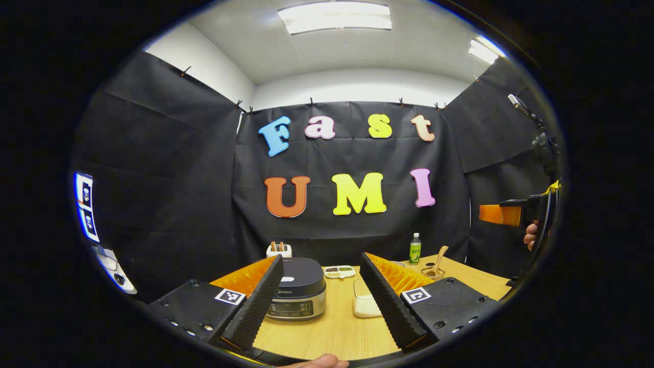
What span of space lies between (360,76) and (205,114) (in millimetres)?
2099

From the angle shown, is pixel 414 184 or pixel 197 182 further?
pixel 414 184

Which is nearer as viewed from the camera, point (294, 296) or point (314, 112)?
point (294, 296)

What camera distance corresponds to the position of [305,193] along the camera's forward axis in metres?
1.001

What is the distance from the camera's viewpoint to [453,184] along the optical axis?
2.861 ft

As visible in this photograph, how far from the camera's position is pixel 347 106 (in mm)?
1149

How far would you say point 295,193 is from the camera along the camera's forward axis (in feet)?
3.306

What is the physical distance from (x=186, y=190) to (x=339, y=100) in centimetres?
133.6

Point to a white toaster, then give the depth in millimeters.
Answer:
[279, 249], 692 millimeters

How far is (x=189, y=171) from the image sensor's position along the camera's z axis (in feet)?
2.263

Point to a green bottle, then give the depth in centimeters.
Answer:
(415,249), 64.4 centimeters

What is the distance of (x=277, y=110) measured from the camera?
1210mm

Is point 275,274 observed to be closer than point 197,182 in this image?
Yes

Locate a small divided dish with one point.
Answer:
(339, 271)

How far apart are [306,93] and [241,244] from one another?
2.039 meters

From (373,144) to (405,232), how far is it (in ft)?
2.263

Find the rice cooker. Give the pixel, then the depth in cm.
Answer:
(298, 287), 27.8 cm

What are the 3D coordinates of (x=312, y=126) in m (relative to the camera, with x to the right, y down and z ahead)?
(-0.097, -0.490, 1.123)

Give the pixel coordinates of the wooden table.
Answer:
(332, 332)

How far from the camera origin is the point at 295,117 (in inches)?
46.10

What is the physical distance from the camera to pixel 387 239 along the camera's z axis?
0.896m

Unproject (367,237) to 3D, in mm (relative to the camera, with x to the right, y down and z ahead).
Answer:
(254, 358, 918)

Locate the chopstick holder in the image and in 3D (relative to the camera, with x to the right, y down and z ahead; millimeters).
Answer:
(431, 272), at (348, 326, 376)
